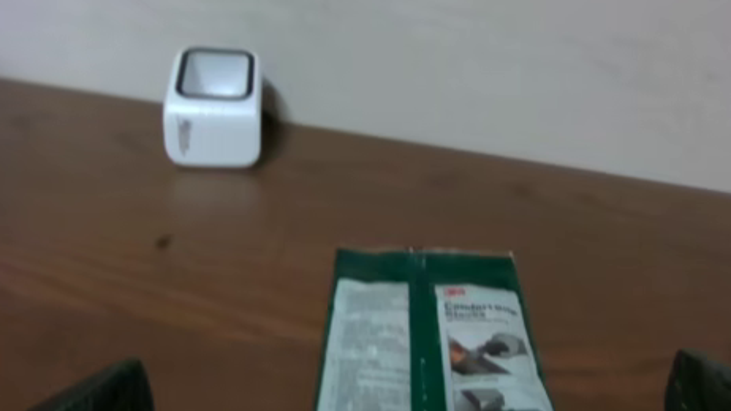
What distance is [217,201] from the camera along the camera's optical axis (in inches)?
18.30

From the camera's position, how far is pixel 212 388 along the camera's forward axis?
29.3 centimetres

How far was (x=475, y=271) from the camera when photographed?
396 mm

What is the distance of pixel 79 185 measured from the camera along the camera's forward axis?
466mm

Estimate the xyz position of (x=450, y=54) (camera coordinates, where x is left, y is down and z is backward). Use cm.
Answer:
(-9.4, -16.7, -56.4)

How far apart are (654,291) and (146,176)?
457mm

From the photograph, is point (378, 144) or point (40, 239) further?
point (378, 144)

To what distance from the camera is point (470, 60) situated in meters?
0.56

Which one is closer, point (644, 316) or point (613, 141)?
point (644, 316)

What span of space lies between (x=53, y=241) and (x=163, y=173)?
12.5 centimetres

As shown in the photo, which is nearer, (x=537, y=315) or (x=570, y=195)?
(x=537, y=315)

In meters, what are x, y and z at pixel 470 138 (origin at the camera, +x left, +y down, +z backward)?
(-0.126, -0.080, -0.607)

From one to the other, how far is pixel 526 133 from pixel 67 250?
1.541 feet

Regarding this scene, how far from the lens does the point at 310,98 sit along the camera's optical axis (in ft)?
2.02

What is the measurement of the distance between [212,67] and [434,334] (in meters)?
0.35

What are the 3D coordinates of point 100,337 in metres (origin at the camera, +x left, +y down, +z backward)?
(0.160, 0.080, -0.319)

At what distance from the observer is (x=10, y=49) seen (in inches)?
25.85

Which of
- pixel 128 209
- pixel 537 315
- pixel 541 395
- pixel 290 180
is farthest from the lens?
pixel 290 180

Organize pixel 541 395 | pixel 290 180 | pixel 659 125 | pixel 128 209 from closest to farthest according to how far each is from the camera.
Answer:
pixel 541 395 < pixel 128 209 < pixel 290 180 < pixel 659 125

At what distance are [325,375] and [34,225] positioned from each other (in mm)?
273

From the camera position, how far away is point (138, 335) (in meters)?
0.32

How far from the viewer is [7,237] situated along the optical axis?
15.57 inches

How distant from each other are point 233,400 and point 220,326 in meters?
0.06
